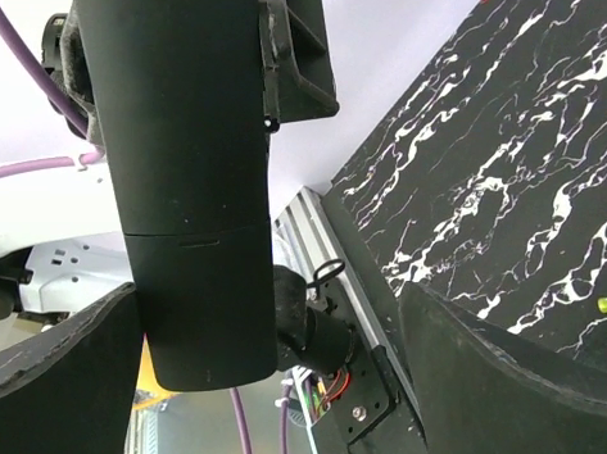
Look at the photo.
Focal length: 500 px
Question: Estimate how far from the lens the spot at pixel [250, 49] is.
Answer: About 109 mm.

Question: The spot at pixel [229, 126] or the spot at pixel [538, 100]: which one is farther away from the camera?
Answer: The spot at pixel [538, 100].

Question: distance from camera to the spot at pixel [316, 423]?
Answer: About 547 mm.

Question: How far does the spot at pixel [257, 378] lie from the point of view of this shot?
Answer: About 150 mm.

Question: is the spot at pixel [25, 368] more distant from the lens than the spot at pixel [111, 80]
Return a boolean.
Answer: False

